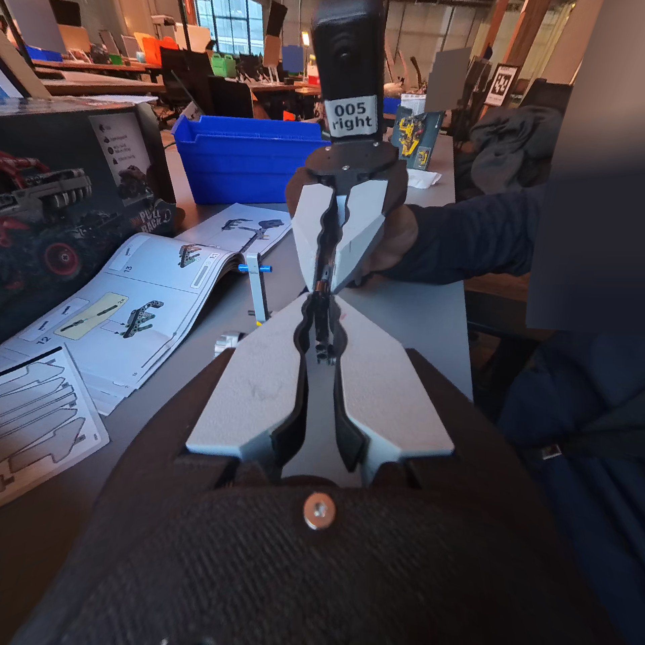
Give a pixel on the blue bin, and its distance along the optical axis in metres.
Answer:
(244, 164), 0.437 metres

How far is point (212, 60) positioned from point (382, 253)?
261.49 inches

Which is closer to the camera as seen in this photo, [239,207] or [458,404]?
[458,404]

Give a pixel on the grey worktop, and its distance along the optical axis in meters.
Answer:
[401, 314], 0.290 meters

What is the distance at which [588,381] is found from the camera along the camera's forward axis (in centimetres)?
22.7

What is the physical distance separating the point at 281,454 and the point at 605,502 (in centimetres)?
24.3

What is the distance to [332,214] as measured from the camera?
0.626 feet

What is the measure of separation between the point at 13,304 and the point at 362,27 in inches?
12.61

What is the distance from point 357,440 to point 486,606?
35 mm

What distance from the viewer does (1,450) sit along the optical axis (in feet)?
0.524

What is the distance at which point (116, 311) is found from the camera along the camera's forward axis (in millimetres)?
249

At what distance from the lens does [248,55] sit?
2.925m

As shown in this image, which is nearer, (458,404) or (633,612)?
(458,404)

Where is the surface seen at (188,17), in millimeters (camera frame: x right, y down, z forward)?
(-2403, -5452, 4845)

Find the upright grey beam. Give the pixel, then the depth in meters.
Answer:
(256, 293), 0.202 meters

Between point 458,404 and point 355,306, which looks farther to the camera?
point 355,306

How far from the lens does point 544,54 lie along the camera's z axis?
15.026 ft

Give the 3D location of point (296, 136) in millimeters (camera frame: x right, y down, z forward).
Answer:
(-58, -412, 600)

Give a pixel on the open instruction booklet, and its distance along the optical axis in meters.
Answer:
(146, 307), 0.252 meters

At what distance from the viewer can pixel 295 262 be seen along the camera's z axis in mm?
350

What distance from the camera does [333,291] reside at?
0.502 ft
